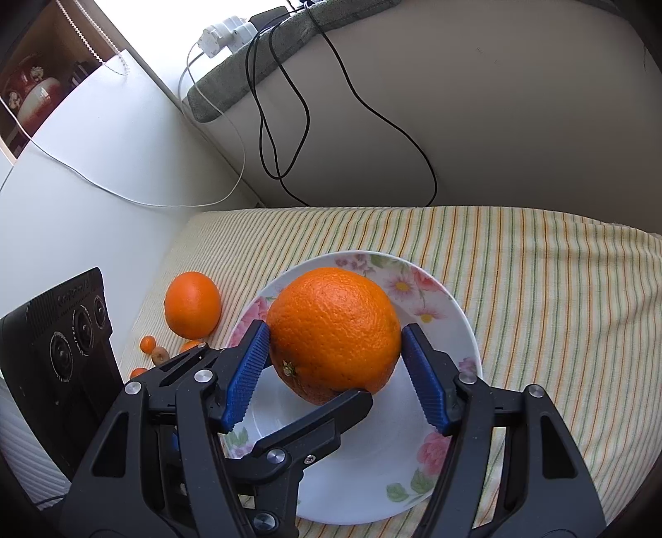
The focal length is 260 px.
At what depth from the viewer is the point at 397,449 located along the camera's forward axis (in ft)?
0.36

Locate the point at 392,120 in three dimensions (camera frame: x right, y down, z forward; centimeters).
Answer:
(7.5, -17.6, 27.8)

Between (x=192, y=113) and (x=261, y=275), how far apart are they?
0.39 meters

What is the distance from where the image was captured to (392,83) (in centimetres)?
23.1

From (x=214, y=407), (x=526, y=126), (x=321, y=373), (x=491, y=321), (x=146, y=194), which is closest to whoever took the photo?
(x=214, y=407)

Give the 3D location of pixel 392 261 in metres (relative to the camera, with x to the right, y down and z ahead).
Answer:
(0.037, 0.000, 0.154)

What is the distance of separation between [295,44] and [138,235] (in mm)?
408

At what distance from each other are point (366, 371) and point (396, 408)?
0.190 ft

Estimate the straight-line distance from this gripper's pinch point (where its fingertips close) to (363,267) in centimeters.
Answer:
5.3

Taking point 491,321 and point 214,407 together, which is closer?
point 214,407

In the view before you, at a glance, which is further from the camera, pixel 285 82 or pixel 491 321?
pixel 285 82

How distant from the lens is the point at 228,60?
266mm

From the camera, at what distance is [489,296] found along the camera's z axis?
14.3cm

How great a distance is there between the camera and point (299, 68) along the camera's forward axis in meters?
0.25

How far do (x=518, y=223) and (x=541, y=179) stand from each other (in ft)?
0.60

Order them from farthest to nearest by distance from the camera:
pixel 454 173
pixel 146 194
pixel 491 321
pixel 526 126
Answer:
pixel 146 194 > pixel 454 173 > pixel 526 126 > pixel 491 321

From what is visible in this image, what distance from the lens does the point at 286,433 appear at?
76 millimetres

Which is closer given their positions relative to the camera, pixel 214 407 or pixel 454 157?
pixel 214 407

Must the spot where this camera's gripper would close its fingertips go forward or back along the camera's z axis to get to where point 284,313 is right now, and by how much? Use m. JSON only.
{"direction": "back", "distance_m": 0.021}

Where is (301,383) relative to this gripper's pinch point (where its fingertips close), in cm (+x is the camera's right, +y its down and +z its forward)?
(-1.5, 1.7, -2.6)

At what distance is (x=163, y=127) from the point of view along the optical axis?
0.37 metres

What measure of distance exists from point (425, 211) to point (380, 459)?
0.18m

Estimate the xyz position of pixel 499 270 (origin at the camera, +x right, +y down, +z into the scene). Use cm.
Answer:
(11.4, 0.6, 14.7)

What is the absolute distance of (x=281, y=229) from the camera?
275 millimetres

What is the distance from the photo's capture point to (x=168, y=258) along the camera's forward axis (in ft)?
1.34

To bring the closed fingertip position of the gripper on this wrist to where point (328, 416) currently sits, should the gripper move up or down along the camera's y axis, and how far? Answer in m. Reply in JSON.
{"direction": "down", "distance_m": 0.023}

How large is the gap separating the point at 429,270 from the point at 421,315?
0.158ft
